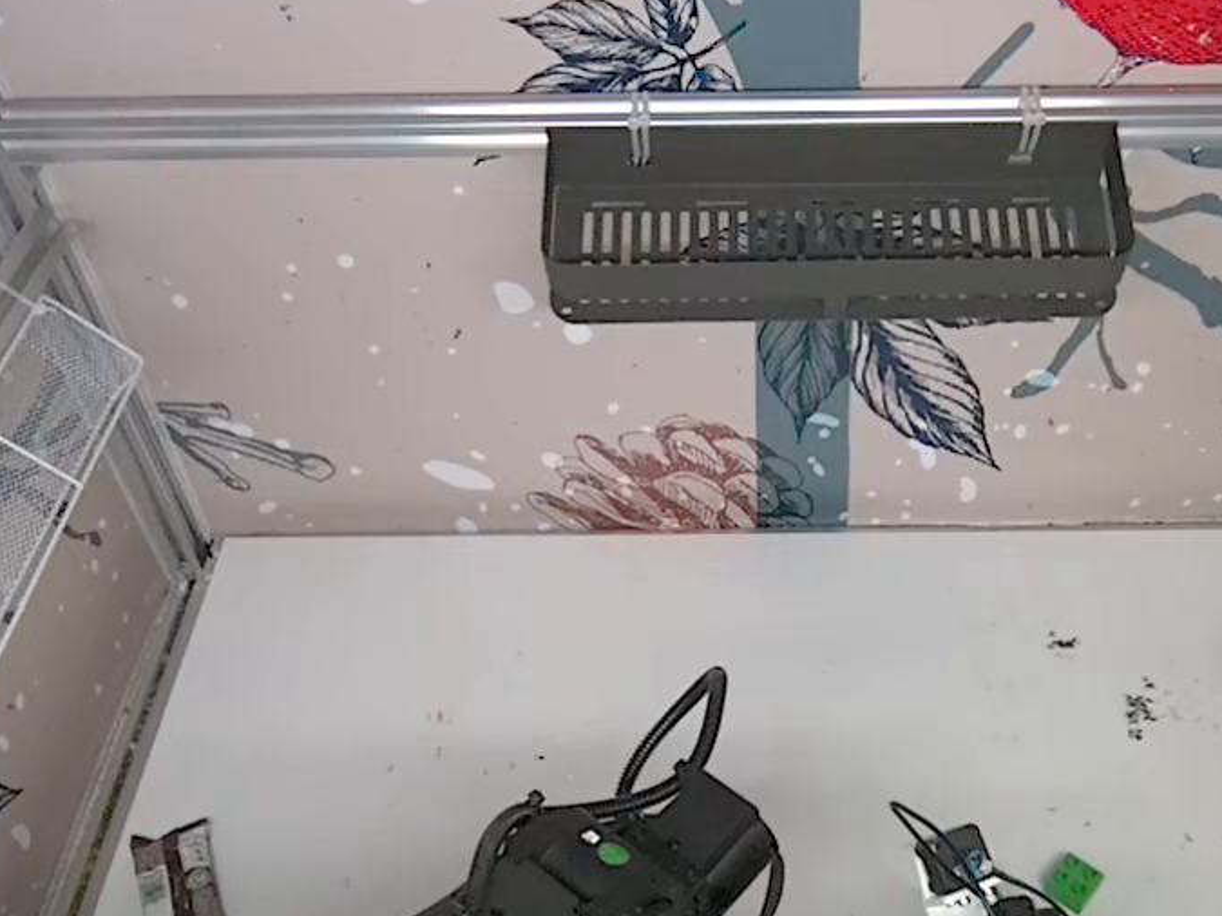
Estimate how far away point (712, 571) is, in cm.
125.8
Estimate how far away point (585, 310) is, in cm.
92.6
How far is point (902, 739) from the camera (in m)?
1.089
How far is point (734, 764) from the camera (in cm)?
107.1
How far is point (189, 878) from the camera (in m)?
0.991
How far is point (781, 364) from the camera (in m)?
1.140
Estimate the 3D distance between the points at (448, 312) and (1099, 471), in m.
0.604
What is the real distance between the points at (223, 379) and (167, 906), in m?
0.455
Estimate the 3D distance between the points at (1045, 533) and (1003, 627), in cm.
14.6
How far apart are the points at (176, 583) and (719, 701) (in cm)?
76.1
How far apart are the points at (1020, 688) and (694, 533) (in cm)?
35.3
